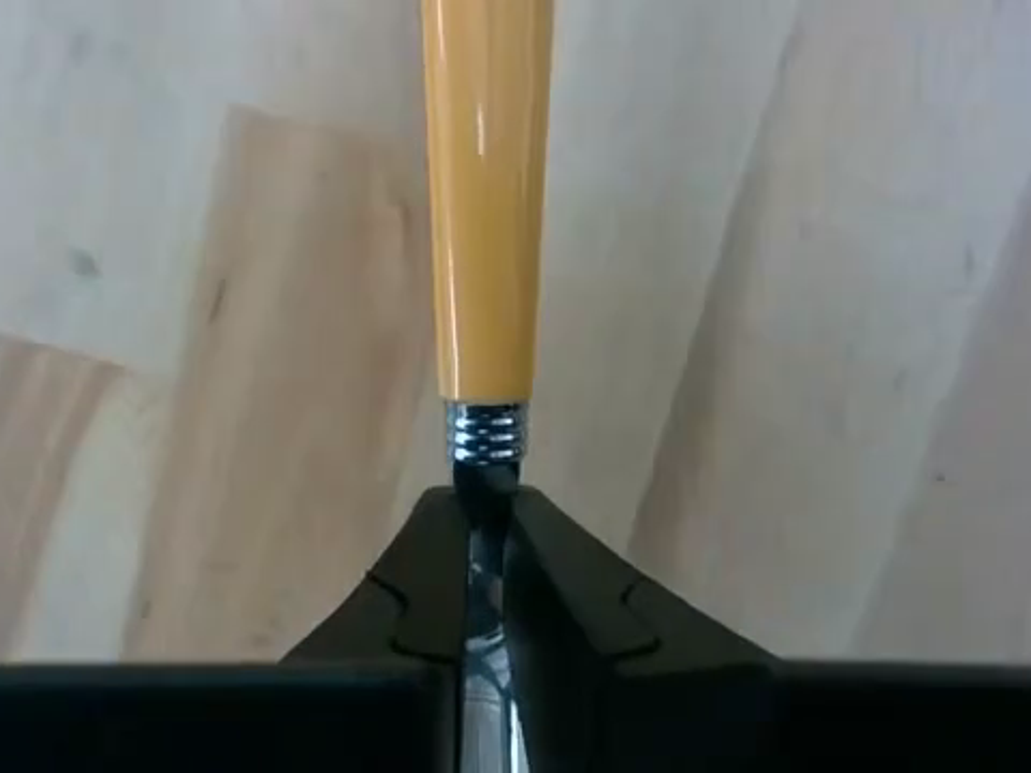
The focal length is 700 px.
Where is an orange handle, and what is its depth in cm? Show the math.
Pixel: (488, 196)
Opposite edges: (430, 202), (542, 202)
Size in pixels = 542 - 430 = 112 px
True size ≈ 1.5 cm
Distance from the camera = focal length × true size / size in pixels = 700 × 1.5 / 112 = 9.4 cm
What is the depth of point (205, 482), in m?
0.13
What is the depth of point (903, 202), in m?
0.12
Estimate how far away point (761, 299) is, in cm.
12.1
